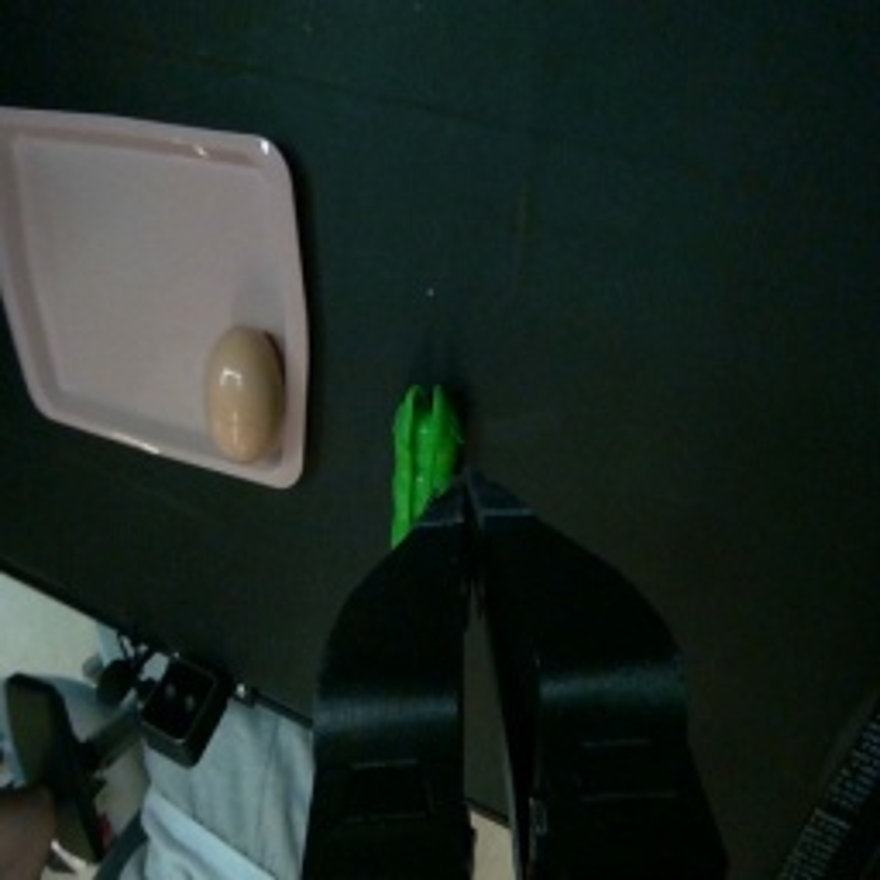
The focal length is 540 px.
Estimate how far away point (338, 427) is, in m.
0.33
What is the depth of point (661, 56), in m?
0.22
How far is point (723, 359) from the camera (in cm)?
24.4
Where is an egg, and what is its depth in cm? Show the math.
Pixel: (245, 372)
Opposite edges: (207, 395), (283, 395)
Size in the image = 283 - 207 = 76 px
Actual size ≈ 4.1 cm
Distance = focal length * actual size / size in the image = 540 * 4.1 / 76 = 29.1 cm
